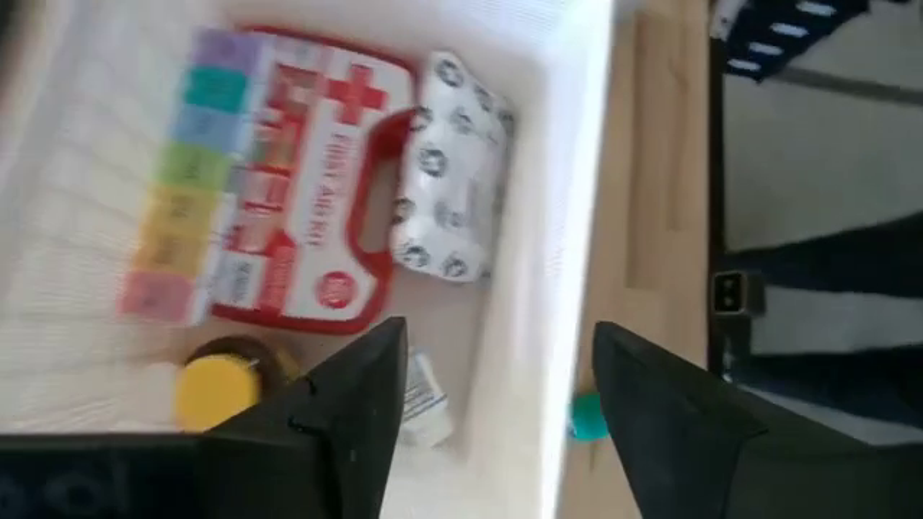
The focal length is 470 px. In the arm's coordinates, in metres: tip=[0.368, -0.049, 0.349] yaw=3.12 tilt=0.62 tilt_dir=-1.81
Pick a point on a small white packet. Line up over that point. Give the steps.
Small white packet: pixel (426, 404)
Spot straight below the gripper: (423, 372)
Gap right in the image ≈ 0.003 m
Gap up in the image ≈ -0.027 m
Image right, in the arm's axes = (cos(yaw), sin(yaw)) = (cos(3.12), sin(3.12)) = (-1.000, 0.022)
Image up, in the arm's axes = (-sin(yaw), cos(yaw)) = (-0.022, -1.000)
Move = gap right · image right + gap up · image up = 0.003 · (-1.000, 0.022) + (-0.027) · (-0.022, -1.000) = (-0.002, 0.027) m
Goal = tip + move = (0.368, -0.049) + (-0.002, 0.027) = (0.366, -0.022) m
Length of the move = √((-0.002)² + 0.027²) = 0.027 m
Already lined up (within 0.02 m)? 0.027 ≥ 0.02, so no
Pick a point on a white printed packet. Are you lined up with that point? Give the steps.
White printed packet: pixel (455, 165)
Spot straight below the gripper: (423, 372)
Gap right in the image ≈ 0.018 m
Gap up in the image ≈ 0.167 m
Image right, in the arm's axes = (cos(yaw), sin(yaw)) = (cos(3.12), sin(3.12)) = (-1.000, 0.022)
Image up, in the arm's axes = (-sin(yaw), cos(yaw)) = (-0.022, -1.000)
Move = gap right · image right + gap up · image up = 0.018 · (-1.000, 0.022) + 0.167 · (-0.022, -1.000) = (-0.022, -0.167) m
Goal = tip + move = (0.368, -0.049) + (-0.022, -0.167) = (0.346, -0.216) m
Length of the move = √((-0.022)² + (-0.167)²) = 0.168 m
Lined up (within 0.02 m)? 0.168 ≥ 0.02, so no
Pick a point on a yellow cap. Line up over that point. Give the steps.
Yellow cap: pixel (218, 389)
Spot straight below the gripper: (423, 372)
Gap right in the image ≈ -0.135 m
Gap up in the image ≈ -0.014 m
Image right, in the arm's axes = (cos(yaw), sin(yaw)) = (cos(3.12), sin(3.12)) = (-1.000, 0.022)
Image up, in the arm's axes = (-sin(yaw), cos(yaw)) = (-0.022, -1.000)
Move = gap right · image right + gap up · image up = -0.135 · (-1.000, 0.022) + (-0.014) · (-0.022, -1.000) = (0.135, 0.011) m
Goal = tip + move = (0.368, -0.049) + (0.135, 0.011) = (0.503, -0.038) m
Length of the move = √(0.135² + 0.011²) = 0.135 m
Already lined up (within 0.02 m)? 0.135 ≥ 0.02, so no
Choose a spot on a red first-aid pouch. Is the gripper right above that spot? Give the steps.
Red first-aid pouch: pixel (294, 195)
Spot straight below the gripper: (423, 372)
Gap right in the image ≈ -0.108 m
Gap up in the image ≈ 0.136 m
Image right, in the arm's axes = (cos(yaw), sin(yaw)) = (cos(3.12), sin(3.12)) = (-1.000, 0.022)
Image up, in the arm's axes = (-sin(yaw), cos(yaw)) = (-0.022, -1.000)
Move = gap right · image right + gap up · image up = -0.108 · (-1.000, 0.022) + 0.136 · (-0.022, -1.000) = (0.105, -0.138) m
Goal = tip + move = (0.368, -0.049) + (0.105, -0.138) = (0.473, -0.187) m
Length of the move = √(0.105² + (-0.138)²) = 0.173 m
Lined up (within 0.02 m)? 0.173 ≥ 0.02, so no
